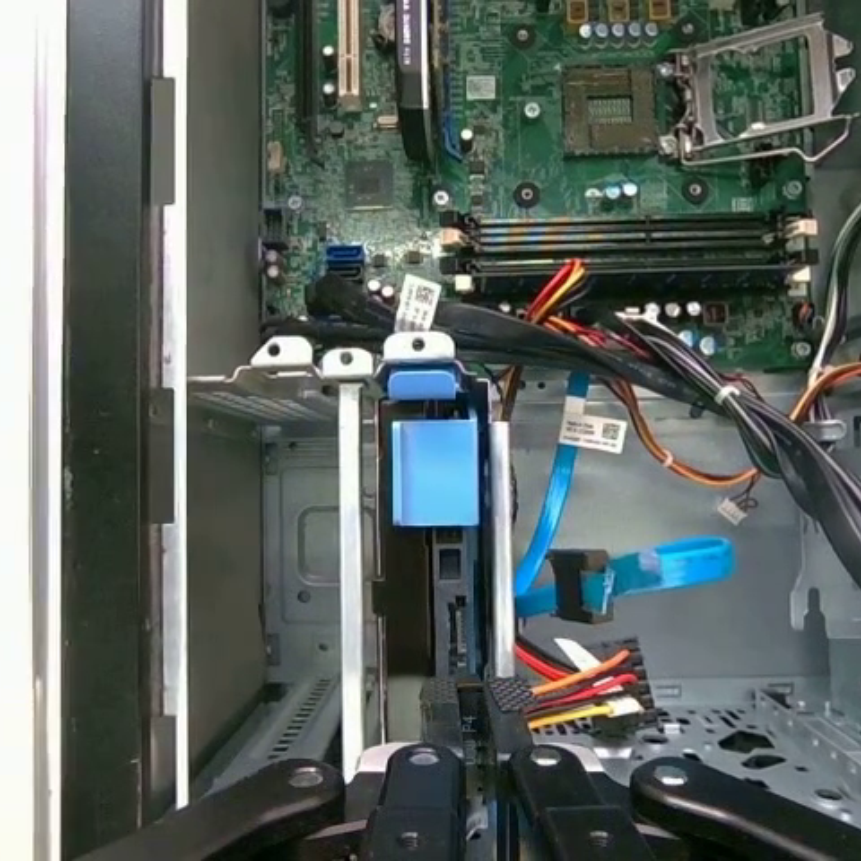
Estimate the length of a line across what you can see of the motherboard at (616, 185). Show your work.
Actual span ~ 24.2 cm
Opposite edges: (266, 185), (806, 185)
Apparent span = 806 - 266 = 540 px
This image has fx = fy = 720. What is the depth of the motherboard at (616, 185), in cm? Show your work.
Distance = focal length * actual span / apparent span = 720 * 24.2 / 540 = 32.3 cm
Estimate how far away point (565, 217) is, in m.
0.313
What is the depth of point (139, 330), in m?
0.163
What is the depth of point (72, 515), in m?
0.161
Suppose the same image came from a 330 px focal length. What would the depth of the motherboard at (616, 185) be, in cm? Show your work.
Distance = focal length * actual span / apparent span = 330 * 24.2 / 540 = 14.8 cm
